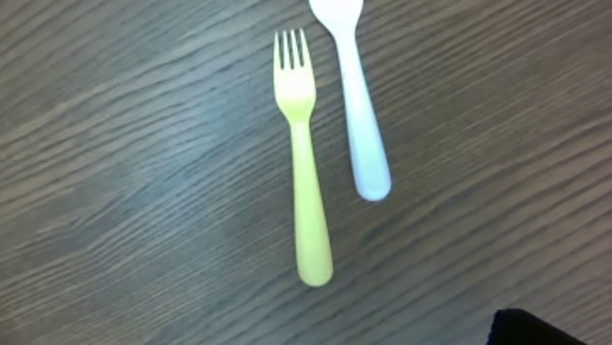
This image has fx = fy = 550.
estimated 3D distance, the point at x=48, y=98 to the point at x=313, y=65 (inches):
7
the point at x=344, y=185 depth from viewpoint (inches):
14
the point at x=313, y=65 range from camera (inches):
14
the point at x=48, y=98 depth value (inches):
13
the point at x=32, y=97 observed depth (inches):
13
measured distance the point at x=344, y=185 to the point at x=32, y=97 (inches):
8
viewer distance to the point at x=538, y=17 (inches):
14
